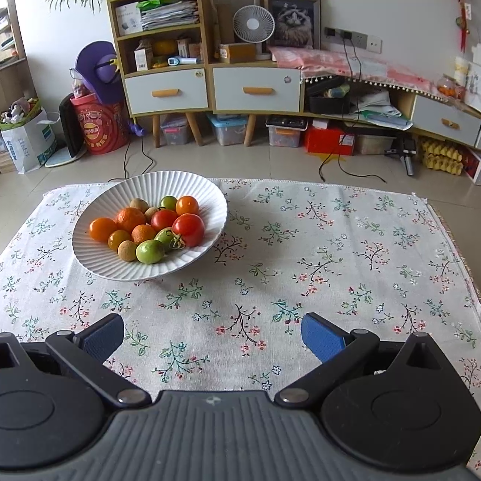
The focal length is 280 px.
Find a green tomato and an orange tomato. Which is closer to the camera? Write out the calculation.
Green tomato: at (150, 251), depth ~ 29.6 cm
Orange tomato: at (102, 226), depth ~ 33.0 cm
Depths: 29.6 < 33.0
Answer: green tomato
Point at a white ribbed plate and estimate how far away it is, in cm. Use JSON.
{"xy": [151, 186], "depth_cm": 40.7}
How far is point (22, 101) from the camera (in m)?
1.122
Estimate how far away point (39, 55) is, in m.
1.075
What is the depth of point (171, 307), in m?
0.297
